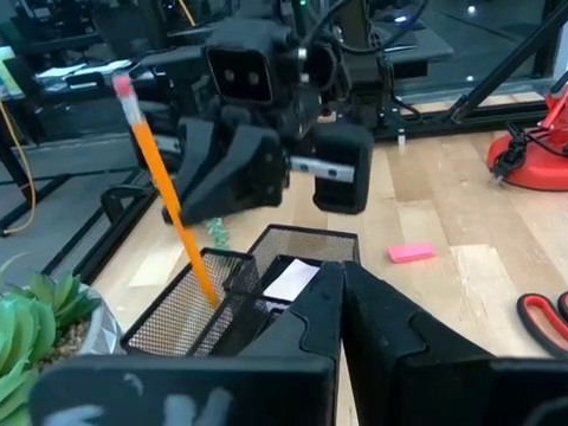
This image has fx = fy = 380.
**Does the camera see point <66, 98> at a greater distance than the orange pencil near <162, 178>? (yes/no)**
yes

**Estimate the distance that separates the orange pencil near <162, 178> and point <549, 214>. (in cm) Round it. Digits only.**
44

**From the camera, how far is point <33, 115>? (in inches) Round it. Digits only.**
140

